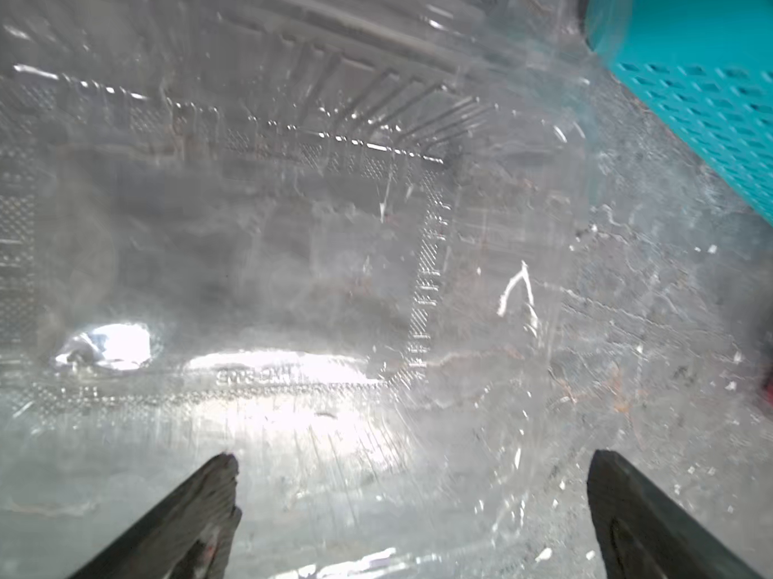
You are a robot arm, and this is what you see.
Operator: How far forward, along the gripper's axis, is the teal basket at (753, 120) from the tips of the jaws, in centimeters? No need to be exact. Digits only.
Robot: 9
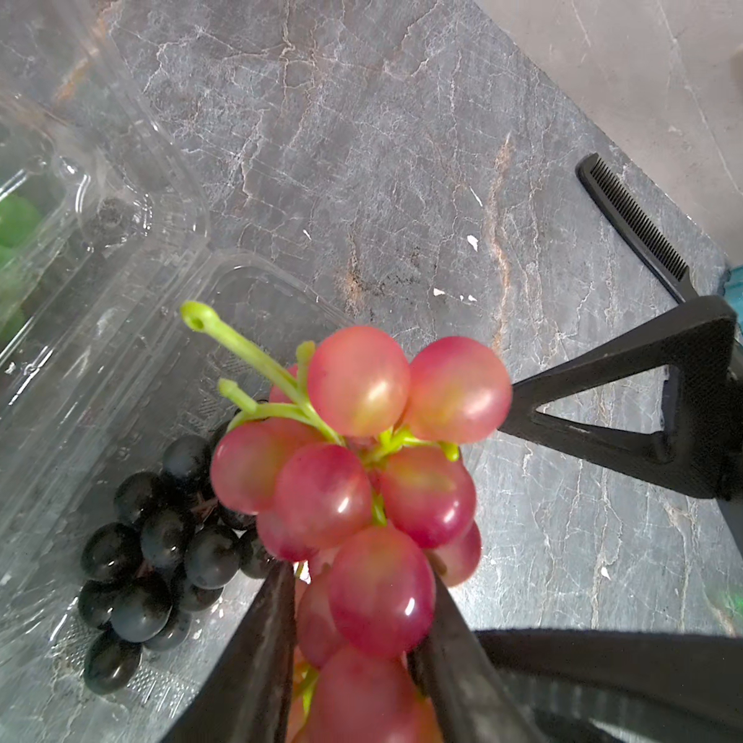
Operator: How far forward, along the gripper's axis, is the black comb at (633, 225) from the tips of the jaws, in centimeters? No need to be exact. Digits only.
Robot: 28
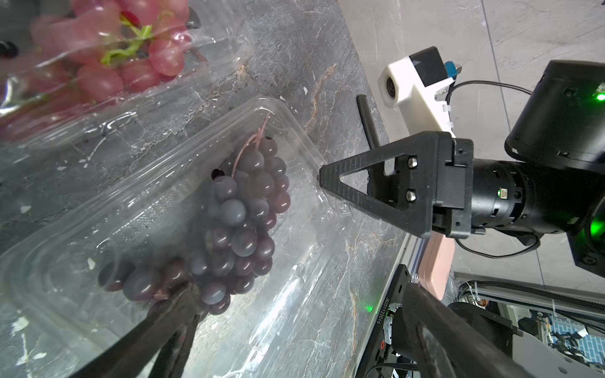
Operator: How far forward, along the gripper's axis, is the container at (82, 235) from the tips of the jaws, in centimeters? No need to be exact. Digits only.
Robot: 4
